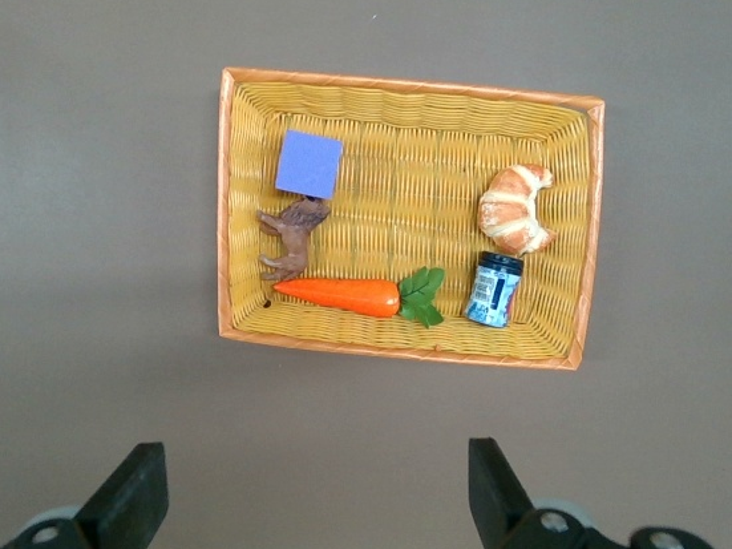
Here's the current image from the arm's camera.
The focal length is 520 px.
Say whether the croissant at 508,204 is less than 97 cm from the pincer tips. Yes.
